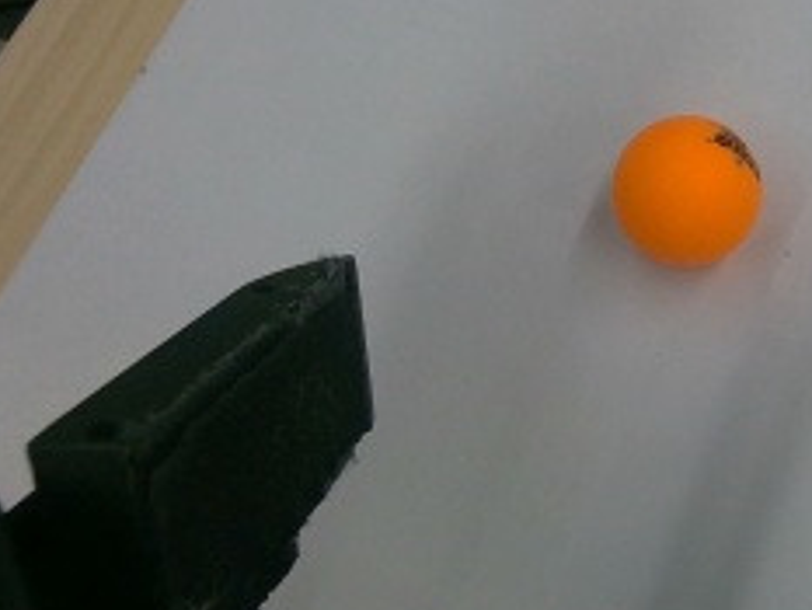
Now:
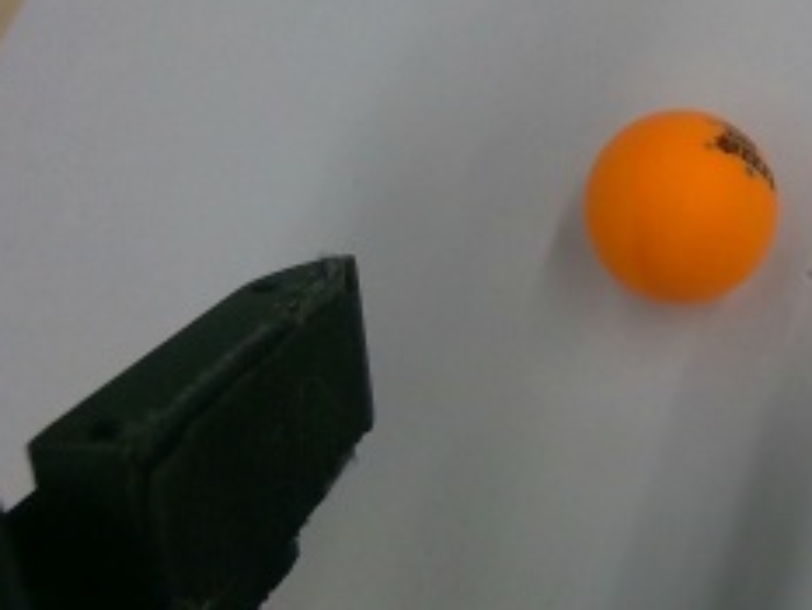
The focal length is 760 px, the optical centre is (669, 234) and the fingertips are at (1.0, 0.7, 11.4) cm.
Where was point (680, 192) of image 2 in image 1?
[682, 181]
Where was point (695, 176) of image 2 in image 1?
[695, 167]
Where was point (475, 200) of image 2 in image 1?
[521, 191]
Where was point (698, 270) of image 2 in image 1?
[692, 246]
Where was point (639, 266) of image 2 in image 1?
[649, 235]
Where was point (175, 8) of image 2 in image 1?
[294, 27]
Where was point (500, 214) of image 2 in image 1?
[540, 202]
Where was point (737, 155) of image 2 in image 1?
[730, 149]
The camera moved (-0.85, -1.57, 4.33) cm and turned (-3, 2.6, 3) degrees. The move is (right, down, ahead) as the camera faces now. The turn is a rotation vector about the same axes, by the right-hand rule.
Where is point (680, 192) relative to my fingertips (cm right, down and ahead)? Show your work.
In image 1: (682, 181)
Lens distortion: small
With the camera's turn undone = (682, 181) rotated by (3, -2.6, -3) degrees = (644, 141)
Shift in y = 141 - 192 = -51 px
Pixels from centre = 141 - 234 = -93 px
Depth = (focal length * move down - pixels from centre * move ahead) / shift = (760 * (-1.57) - (-93) * 4.33) / (-51) = (-1193.2 - (-402.69)) / (-51) = -790.51 / (-51) = 15.5 cm
Right of the camera = (x - centre x) * depth / focal length = (680 - 669) * 15.5 / 760 = 0.2 cm
Down from the camera = (y - centre y) * depth / focal length = (192 - 234) * 15.5 / 760 = -0.9 cm
From the fingertips = (right, down, depth) - fingertips = (0.2, -0.9, 15.5) - (1.0, 0.7, 11.4) = (-0.8, -1.6, 4.1) cm
Between the fingers? no
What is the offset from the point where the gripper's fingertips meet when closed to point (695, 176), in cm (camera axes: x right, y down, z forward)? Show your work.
In image 1: (695, 167)
Lens distortion: small
With the camera's turn undone = (695, 167) rotated by (3, -2.6, -3) degrees = (656, 126)
Shift in y = 126 - 176 = -50 px
Pixels from centre = 126 - 234 = -108 px
Depth = (focal length * move down - pixels from centre * move ahead) / shift = (760 * (-1.57) - (-108) * 4.33) / (-50) = (-1193.2 - (-467.64)) / (-50) = -725.56 / (-50) = 14.5 cm
Right of the camera = (x - centre x) * depth / focal length = (695 - 669) * 14.5 / 760 = 0.5 cm
Down from the camera = (y - centre y) * depth / focal length = (176 - 234) * 14.5 / 760 = -1.1 cm
From the fingertips = (right, down, depth) - fingertips = (0.5, -1.1, 14.5) - (1.0, 0.7, 11.4) = (-0.5, -1.8, 3.1) cm
Between the fingers? no
